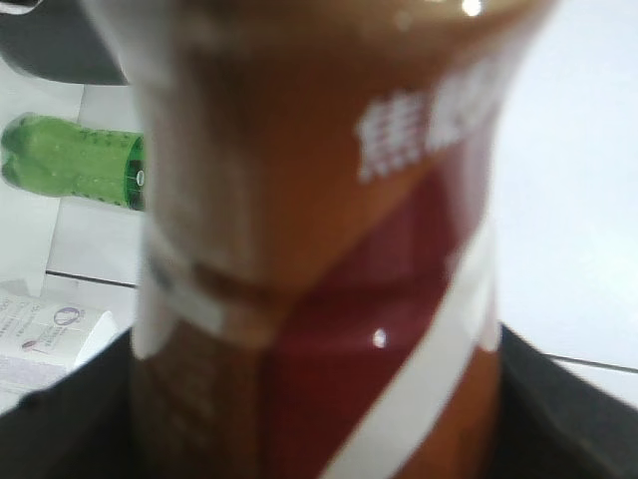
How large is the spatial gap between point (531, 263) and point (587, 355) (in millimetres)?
121

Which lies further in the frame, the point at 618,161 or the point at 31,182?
the point at 618,161

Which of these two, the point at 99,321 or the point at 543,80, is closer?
the point at 99,321

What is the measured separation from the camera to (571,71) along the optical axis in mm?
489

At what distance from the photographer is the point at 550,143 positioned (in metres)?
0.499

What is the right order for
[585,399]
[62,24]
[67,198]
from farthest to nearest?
1. [67,198]
2. [62,24]
3. [585,399]

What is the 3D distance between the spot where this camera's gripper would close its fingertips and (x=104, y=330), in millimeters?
263

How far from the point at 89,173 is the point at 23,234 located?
0.074 metres

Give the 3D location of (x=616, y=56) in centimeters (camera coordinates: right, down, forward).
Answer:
(29.3, -16.4, 48.9)

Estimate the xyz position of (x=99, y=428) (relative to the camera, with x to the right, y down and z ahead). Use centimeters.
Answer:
(-3.0, 2.8, 6.7)

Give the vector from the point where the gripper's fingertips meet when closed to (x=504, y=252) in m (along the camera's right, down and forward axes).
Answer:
(0.192, 0.007, 0.388)

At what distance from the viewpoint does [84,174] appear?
0.341 meters

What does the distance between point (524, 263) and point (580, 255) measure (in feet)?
0.197

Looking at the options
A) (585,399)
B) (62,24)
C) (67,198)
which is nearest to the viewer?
(585,399)

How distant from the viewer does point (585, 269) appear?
520mm

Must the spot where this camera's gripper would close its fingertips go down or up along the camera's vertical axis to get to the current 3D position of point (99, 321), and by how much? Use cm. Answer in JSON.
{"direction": "down", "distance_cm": 4.3}

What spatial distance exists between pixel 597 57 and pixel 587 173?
0.114m

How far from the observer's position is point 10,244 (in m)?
0.348

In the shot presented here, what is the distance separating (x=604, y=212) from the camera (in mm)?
512

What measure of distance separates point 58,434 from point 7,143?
33.4cm

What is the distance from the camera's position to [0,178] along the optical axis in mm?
336

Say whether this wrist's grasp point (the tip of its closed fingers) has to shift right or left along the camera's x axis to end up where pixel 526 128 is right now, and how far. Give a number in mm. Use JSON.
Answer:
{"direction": "right", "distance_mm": 208}

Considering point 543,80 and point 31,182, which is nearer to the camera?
point 31,182

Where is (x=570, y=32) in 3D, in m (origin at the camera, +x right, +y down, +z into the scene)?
(0.245, -0.185, 0.484)

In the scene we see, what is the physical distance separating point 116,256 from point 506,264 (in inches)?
15.10

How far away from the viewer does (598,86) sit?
1.618ft

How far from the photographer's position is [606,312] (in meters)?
0.527
